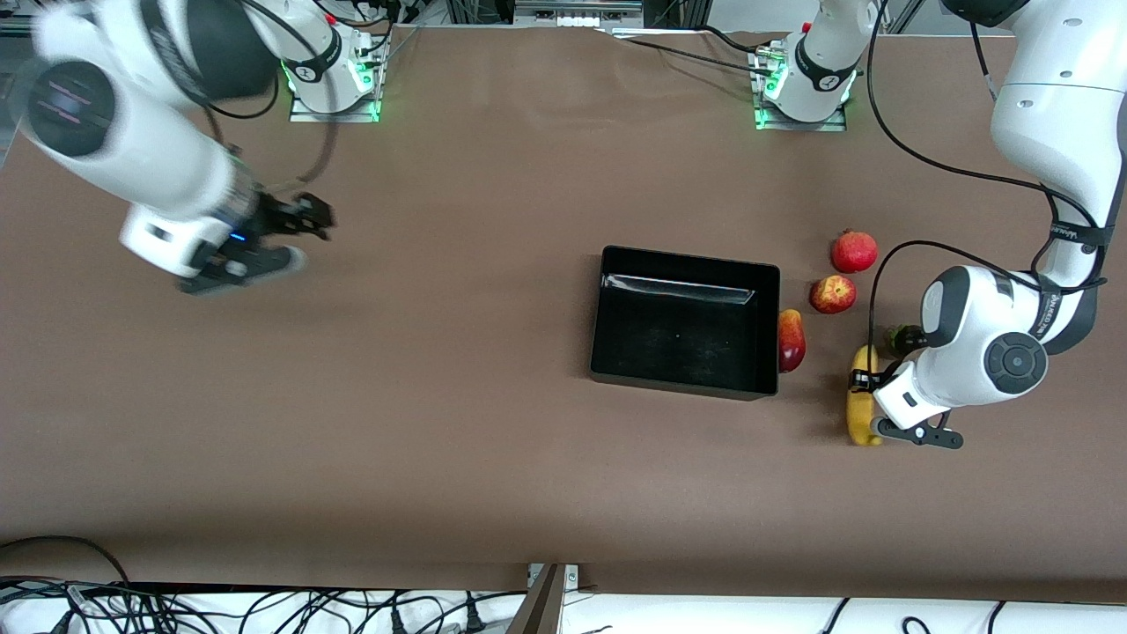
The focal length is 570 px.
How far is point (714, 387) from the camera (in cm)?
106.5
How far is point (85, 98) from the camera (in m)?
0.410
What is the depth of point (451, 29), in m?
1.331
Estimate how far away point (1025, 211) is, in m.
1.186
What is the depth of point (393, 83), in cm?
129.2
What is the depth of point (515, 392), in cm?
106.6
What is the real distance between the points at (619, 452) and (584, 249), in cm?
40.4
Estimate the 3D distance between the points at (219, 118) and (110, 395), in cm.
62.0
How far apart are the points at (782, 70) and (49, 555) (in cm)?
165.3
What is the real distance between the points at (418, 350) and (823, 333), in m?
0.774
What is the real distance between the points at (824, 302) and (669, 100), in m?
0.548
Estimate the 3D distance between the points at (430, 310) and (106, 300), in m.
0.635
